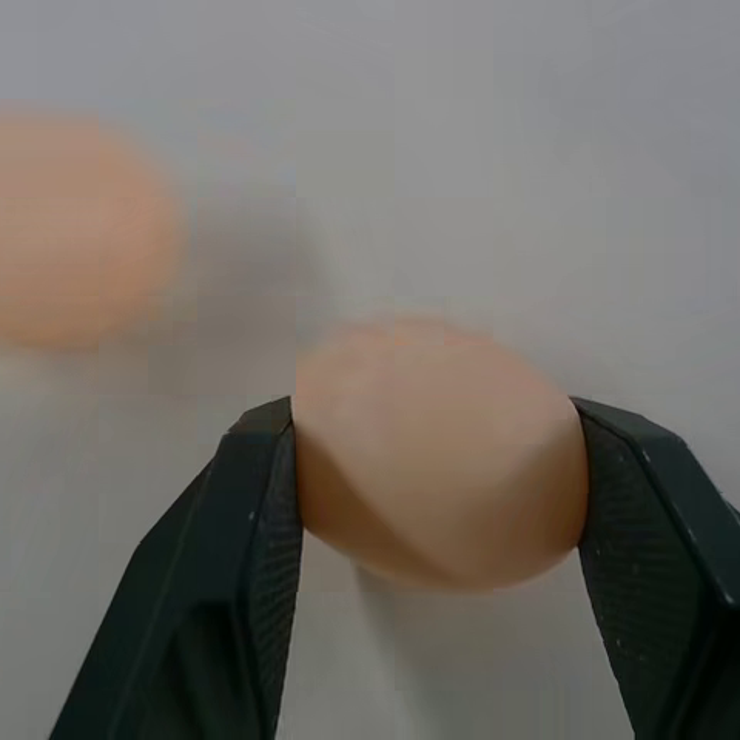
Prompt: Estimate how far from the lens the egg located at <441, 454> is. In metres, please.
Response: 0.079 m

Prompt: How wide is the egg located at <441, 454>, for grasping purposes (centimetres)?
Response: 4.0 cm

